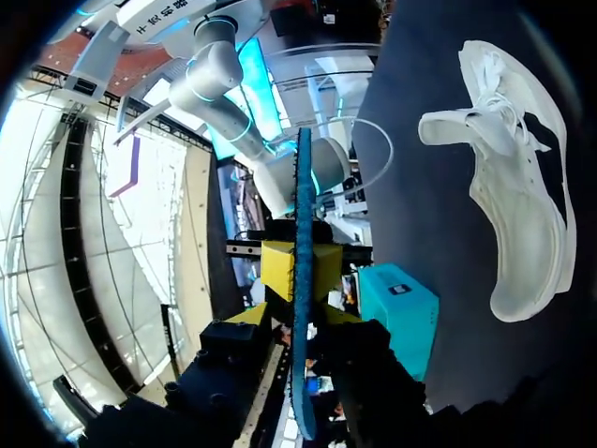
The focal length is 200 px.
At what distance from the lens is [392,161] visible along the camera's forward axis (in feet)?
1.79

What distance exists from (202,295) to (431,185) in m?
6.03

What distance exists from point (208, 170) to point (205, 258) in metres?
2.82

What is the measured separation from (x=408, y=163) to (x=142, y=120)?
8.667 feet

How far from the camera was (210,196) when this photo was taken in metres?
6.08

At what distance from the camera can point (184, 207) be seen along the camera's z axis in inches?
202.53

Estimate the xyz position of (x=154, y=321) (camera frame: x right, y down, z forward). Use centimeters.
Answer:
(-388.8, 261.5, 380.1)

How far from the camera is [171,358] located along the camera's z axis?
3771mm

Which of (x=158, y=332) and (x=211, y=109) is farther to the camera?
(x=158, y=332)

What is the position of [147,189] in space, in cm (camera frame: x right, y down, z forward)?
(-383.4, -90.0, 393.0)

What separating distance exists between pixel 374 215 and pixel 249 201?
6.23 m

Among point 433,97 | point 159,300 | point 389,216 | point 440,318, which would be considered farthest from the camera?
point 159,300

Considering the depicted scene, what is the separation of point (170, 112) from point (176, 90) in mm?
3422

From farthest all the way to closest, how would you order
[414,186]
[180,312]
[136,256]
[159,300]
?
1. [180,312]
2. [159,300]
3. [136,256]
4. [414,186]

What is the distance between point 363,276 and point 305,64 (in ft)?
8.41

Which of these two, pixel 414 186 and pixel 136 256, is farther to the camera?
pixel 136 256

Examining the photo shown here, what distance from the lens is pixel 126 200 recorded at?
3365 millimetres

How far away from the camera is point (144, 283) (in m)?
3.81

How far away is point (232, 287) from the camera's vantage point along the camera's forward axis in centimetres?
632.9

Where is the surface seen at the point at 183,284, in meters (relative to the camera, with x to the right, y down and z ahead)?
(-3.344, 1.738, 4.868)

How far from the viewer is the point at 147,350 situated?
125.41 inches

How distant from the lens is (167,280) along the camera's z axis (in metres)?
4.49

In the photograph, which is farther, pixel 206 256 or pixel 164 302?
pixel 206 256
